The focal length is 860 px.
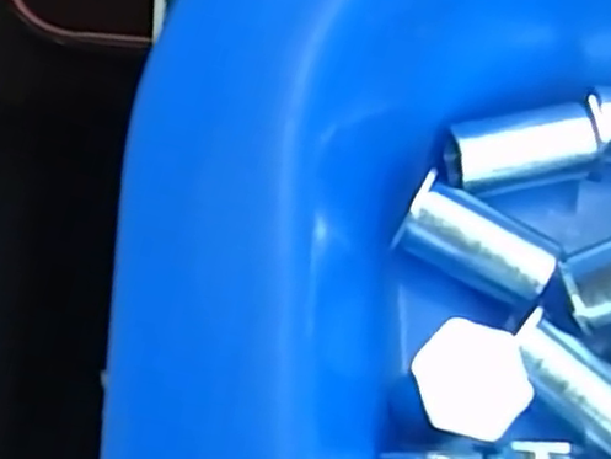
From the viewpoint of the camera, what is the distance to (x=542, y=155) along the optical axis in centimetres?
9.6

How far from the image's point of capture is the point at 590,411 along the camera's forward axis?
0.084 meters

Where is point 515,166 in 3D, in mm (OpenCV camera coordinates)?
(24, -7, 96)

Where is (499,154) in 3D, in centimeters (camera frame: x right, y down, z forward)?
(2.2, -0.8, 9.5)

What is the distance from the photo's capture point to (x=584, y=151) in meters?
0.096

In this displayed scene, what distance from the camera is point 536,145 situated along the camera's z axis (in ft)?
0.313

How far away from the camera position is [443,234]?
91 mm

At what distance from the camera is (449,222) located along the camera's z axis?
90 mm

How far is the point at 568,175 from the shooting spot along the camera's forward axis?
9.7 centimetres

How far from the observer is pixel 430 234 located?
3.60 inches

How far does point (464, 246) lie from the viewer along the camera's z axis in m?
0.090

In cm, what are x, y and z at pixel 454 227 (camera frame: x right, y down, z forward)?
(1.6, 0.0, 9.0)
